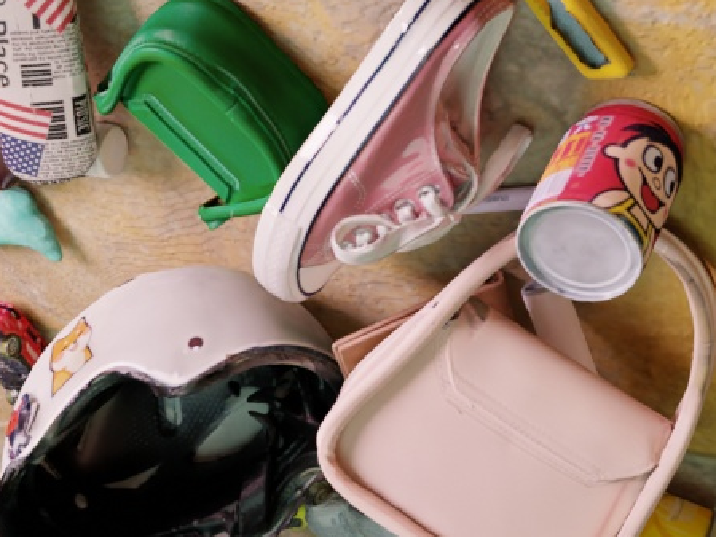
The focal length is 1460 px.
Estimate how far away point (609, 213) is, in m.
0.731
